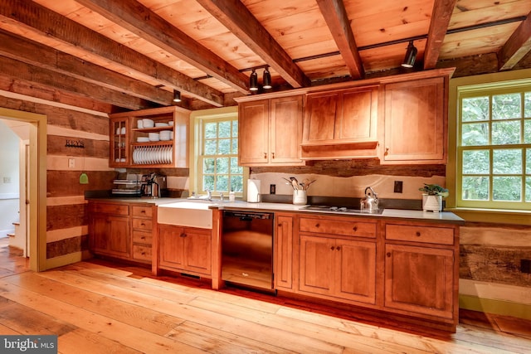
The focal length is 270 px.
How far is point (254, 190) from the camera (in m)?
3.52
